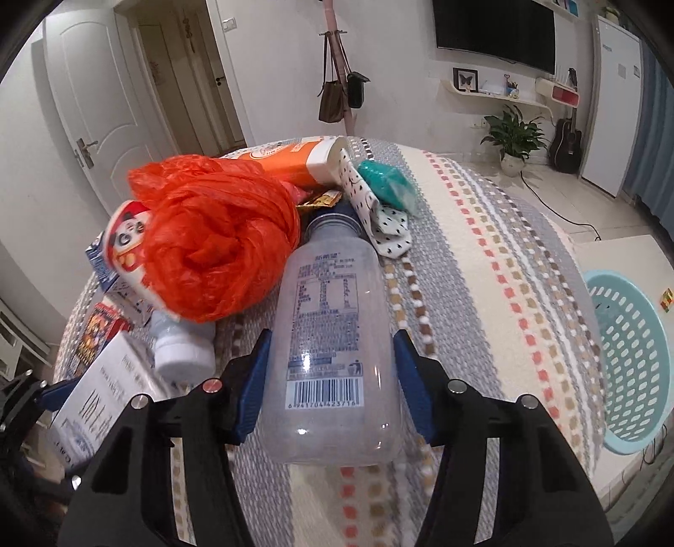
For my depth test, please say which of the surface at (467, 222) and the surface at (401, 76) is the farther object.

Out of the surface at (467, 222) and the surface at (401, 76), the one further from the camera is the surface at (401, 76).

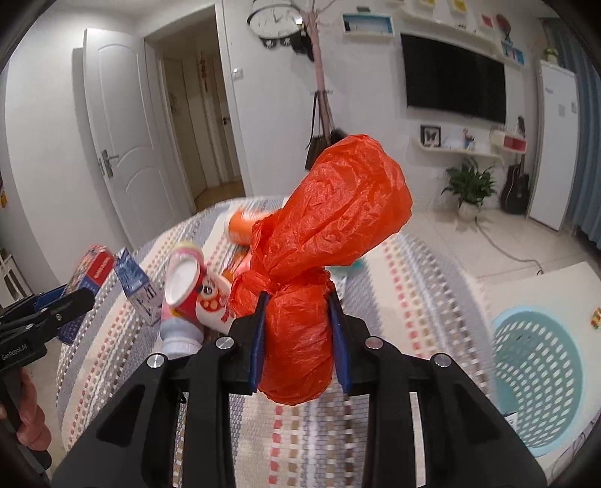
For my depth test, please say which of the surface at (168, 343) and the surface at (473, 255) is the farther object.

Out of the surface at (168, 343) and the surface at (473, 255), the one further from the camera is the surface at (473, 255).

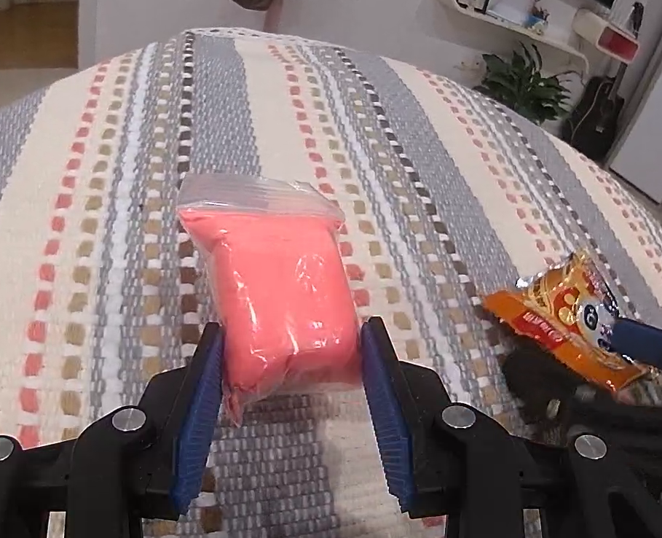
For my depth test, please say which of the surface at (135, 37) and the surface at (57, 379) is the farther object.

Out of the surface at (135, 37) and the surface at (57, 379), the one further from the camera is the surface at (135, 37).

